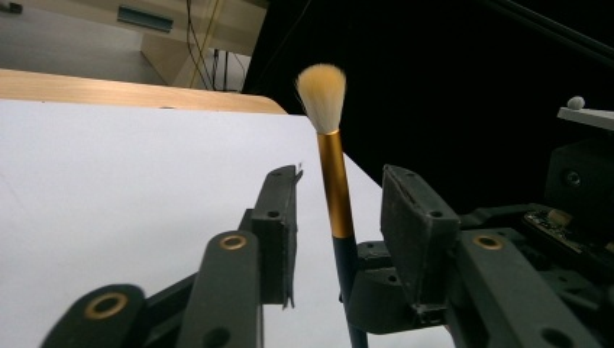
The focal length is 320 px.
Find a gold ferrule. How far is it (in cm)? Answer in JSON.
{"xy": [329, 141], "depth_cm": 9.4}
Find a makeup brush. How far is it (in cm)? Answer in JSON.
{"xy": [320, 81], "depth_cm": 8.6}
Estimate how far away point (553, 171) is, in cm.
14.0
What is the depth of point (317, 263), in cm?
31.2
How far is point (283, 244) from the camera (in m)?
0.07
